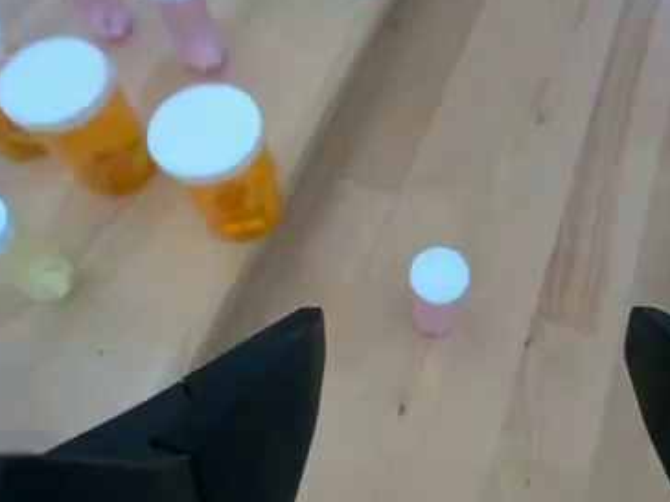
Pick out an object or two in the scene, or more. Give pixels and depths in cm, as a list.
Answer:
- pink bottle (438, 287): 26.0 cm

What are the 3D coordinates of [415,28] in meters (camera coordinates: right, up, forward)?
(0.056, 0.153, 0.403)

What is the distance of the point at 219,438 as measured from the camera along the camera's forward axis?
0.07 m

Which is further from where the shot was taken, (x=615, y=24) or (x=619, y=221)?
(x=615, y=24)

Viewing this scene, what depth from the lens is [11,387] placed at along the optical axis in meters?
0.28

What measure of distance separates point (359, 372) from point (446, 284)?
0.254ft

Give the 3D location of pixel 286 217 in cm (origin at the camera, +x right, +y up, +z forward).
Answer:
(-2.7, 1.9, 35.1)

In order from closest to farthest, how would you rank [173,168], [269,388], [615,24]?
1. [269,388]
2. [173,168]
3. [615,24]

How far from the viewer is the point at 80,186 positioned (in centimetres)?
32.3

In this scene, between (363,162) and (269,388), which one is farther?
(363,162)

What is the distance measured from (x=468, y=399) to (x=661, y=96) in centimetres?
23.9

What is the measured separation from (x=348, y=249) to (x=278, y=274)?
0.135ft

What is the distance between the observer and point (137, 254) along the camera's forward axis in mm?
303

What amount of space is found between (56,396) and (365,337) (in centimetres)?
14.3

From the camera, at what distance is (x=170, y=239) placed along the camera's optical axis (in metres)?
0.30

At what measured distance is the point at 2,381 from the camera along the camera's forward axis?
283 millimetres

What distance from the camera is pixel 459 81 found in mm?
381

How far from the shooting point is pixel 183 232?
0.30 m
